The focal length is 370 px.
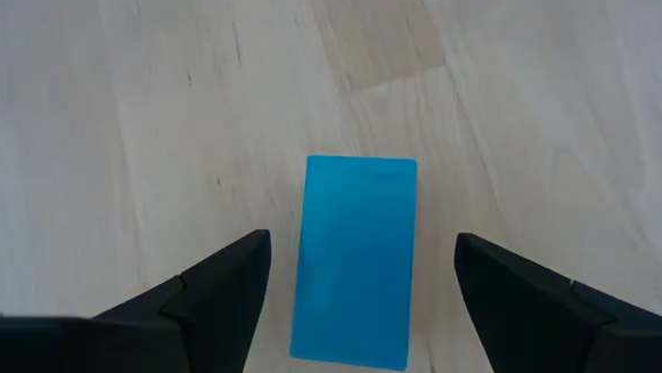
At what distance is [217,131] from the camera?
0.155 m

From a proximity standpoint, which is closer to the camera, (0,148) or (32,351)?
(32,351)

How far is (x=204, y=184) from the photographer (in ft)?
0.498

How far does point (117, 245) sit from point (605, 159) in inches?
7.79

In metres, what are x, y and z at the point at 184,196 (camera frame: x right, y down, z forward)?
(-0.061, 0.004, 0.152)

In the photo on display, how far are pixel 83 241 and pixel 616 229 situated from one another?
0.693ft

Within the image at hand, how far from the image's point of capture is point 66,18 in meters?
0.168

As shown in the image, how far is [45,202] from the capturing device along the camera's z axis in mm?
155

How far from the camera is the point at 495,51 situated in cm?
15.2

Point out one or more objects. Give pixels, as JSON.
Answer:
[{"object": "blue block", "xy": [354, 262]}]

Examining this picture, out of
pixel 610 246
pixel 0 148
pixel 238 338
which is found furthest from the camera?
pixel 0 148

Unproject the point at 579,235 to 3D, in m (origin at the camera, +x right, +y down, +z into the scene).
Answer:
(0.094, 0.018, 0.139)

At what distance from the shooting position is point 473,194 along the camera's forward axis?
0.473 feet

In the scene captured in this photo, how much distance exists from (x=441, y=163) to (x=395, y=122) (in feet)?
0.081

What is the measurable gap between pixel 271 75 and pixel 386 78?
0.049m

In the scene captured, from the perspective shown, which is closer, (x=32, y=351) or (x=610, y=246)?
(x=32, y=351)

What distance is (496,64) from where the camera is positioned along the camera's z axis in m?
0.151

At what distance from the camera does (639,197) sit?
14.0 cm
